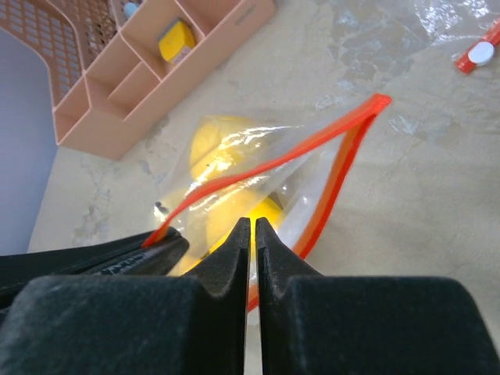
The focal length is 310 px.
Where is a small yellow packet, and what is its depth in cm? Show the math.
Pixel: (173, 41)
Endpoints: (160, 53), (190, 28)
Apparent size = √((190 - 160)² + (53 - 28)²) = 39 px
Physical size ≈ 4.9 cm
Depth = focal length × physical size / apparent size = 310 × 4.9 / 39 = 38.9 cm
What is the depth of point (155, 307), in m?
0.033
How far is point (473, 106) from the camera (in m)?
0.236
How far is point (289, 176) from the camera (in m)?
0.303
